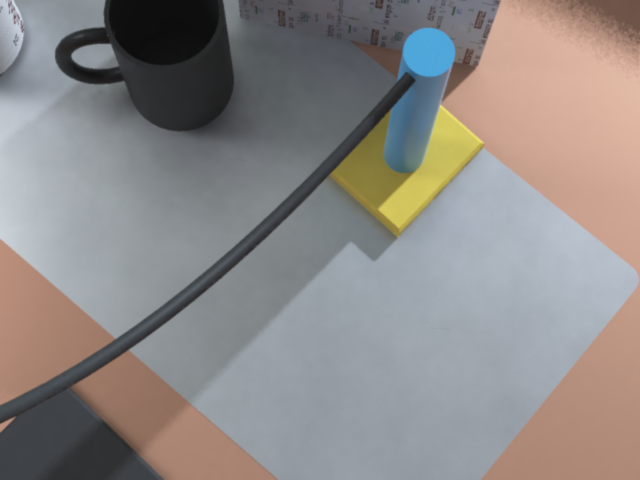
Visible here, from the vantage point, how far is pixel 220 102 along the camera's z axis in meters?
0.888

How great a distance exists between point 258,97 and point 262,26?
0.050 meters

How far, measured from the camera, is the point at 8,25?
0.871 m

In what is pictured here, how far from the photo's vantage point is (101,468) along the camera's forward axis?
2.751ft

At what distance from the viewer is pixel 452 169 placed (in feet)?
2.901

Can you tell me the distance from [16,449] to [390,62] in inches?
13.59

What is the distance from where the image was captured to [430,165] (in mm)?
885

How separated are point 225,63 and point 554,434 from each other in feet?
1.008

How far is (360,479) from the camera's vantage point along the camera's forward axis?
854 millimetres

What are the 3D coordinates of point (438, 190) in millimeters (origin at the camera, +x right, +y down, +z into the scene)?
(76, -32, 882)

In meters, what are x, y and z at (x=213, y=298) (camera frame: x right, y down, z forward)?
(-0.068, 0.037, 0.879)

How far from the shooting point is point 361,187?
881mm

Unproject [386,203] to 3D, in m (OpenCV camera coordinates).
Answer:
(0.042, -0.023, 0.879)

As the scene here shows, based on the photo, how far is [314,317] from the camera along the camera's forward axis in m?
0.877

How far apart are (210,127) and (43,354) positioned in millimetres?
181

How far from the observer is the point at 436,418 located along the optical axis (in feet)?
2.831

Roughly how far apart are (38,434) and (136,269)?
12.0 cm
